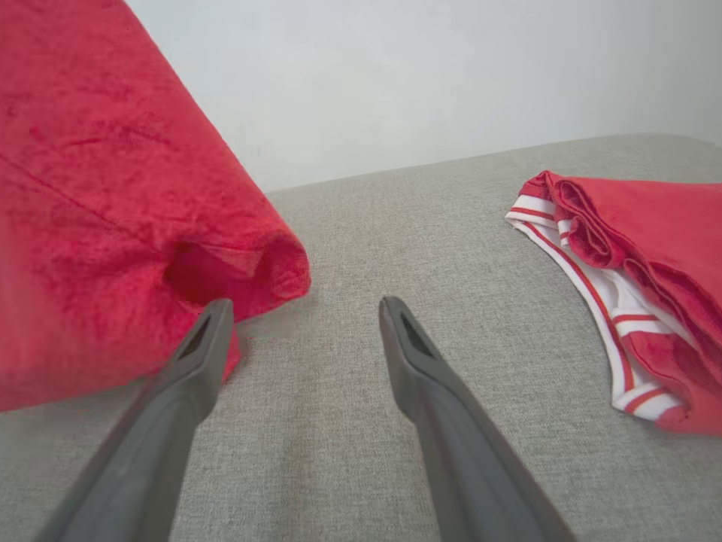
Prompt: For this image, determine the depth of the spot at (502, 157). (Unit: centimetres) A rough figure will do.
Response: 40 centimetres

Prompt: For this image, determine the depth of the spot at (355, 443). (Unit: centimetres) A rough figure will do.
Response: 16 centimetres

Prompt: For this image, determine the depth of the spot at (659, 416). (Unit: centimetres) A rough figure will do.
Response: 15 centimetres

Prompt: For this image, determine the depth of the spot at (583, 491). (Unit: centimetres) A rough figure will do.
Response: 14 centimetres

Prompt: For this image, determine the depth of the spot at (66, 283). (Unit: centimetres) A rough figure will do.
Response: 15 centimetres

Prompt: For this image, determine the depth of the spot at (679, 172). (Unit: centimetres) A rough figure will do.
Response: 33 centimetres

